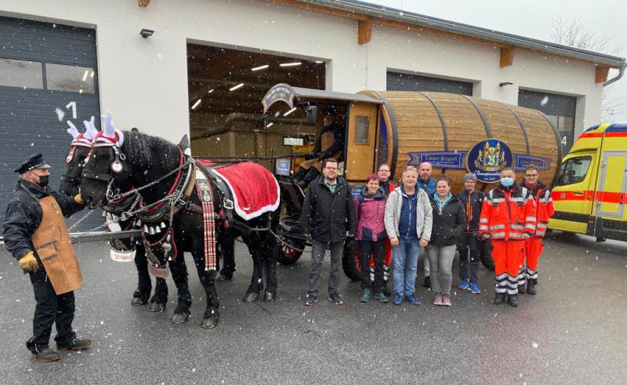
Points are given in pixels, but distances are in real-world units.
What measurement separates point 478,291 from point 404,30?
785cm

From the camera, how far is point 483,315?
13.0ft

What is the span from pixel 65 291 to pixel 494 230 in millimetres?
4456

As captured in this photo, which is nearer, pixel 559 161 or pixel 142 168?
pixel 142 168

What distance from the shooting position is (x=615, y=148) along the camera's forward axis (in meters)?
7.08

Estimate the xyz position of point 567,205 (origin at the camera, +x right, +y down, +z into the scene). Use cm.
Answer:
(548, 29, 786)

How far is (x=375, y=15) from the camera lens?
9234mm

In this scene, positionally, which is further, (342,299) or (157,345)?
(342,299)

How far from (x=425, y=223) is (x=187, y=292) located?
273 cm

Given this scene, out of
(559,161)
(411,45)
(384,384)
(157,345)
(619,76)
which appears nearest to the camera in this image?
(384,384)

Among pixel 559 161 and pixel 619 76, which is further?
pixel 619 76

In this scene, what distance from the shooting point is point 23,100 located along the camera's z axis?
7.10 meters

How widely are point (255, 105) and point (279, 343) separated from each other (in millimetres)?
18190

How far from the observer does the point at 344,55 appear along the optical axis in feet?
31.2

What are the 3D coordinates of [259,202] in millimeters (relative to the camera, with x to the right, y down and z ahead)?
(-636, 121, 4316)

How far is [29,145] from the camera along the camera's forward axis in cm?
716

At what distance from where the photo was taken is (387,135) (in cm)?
511

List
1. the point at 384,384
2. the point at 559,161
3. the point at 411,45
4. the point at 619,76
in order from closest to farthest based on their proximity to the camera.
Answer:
1. the point at 384,384
2. the point at 559,161
3. the point at 411,45
4. the point at 619,76

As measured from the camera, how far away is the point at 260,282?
14.9 feet

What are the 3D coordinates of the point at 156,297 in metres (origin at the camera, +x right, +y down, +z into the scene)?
(-1.75, 1.17, 4.06)

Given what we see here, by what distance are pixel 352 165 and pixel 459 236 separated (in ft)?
5.58

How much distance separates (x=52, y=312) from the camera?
2988mm

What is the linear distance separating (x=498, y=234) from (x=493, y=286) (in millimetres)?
1043
